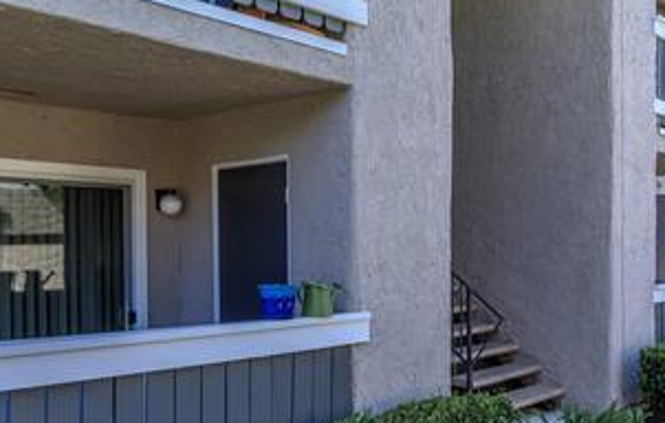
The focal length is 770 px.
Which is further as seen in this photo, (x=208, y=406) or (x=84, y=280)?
(x=84, y=280)

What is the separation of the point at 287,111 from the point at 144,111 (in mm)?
1420

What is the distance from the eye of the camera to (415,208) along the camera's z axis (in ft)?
20.4

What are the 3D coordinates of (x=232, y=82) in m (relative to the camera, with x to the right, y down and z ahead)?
(-0.69, -0.91, 5.79)

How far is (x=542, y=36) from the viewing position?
9.14 metres

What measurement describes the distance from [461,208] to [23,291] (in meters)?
5.20

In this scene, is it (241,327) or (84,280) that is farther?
(84,280)

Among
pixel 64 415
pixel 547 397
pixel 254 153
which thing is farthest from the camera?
pixel 547 397

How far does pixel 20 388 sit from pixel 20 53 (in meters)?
2.09

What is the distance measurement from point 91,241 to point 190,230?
86 centimetres

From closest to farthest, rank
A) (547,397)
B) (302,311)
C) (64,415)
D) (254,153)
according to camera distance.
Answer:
1. (64,415)
2. (302,311)
3. (254,153)
4. (547,397)

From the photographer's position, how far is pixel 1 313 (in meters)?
6.63

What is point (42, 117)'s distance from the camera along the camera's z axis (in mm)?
6851

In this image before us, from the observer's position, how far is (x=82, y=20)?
4.45m

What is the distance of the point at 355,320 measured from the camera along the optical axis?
5701 millimetres

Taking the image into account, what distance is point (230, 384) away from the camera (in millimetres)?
5073

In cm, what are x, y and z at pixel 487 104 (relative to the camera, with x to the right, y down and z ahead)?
(196, -133, 964)

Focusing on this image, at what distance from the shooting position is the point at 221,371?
5.03m

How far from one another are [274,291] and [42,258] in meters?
2.37

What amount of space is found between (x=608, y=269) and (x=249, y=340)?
483 cm

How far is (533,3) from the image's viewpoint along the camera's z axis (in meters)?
9.25

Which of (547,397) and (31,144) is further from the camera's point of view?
(547,397)

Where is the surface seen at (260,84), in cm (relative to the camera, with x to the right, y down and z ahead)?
(-50, -91, 584)
